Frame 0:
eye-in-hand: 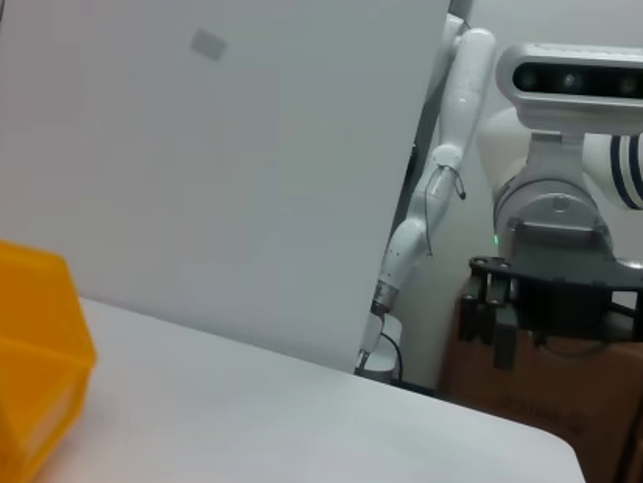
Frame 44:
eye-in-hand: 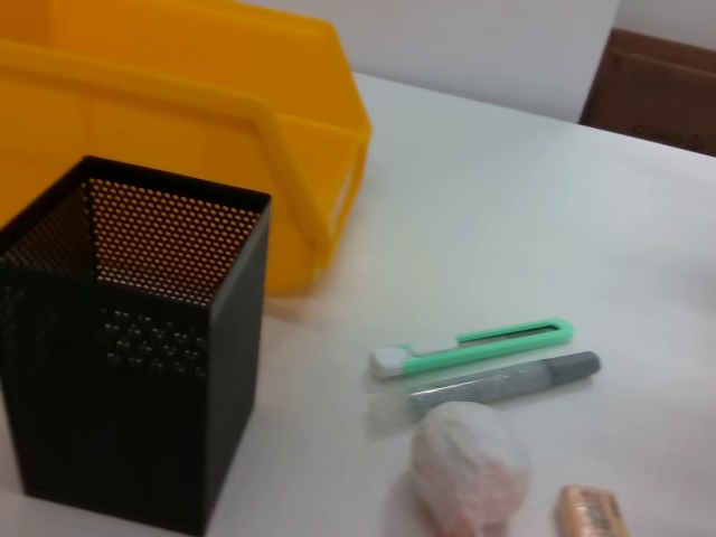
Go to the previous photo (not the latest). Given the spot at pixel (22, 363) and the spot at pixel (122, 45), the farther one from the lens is the spot at pixel (122, 45).
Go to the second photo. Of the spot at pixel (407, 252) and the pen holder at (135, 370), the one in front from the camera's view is the pen holder at (135, 370).
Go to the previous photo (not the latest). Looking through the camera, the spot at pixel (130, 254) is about 89.2 centimeters away.
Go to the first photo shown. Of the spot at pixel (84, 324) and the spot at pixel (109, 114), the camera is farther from the spot at pixel (109, 114).
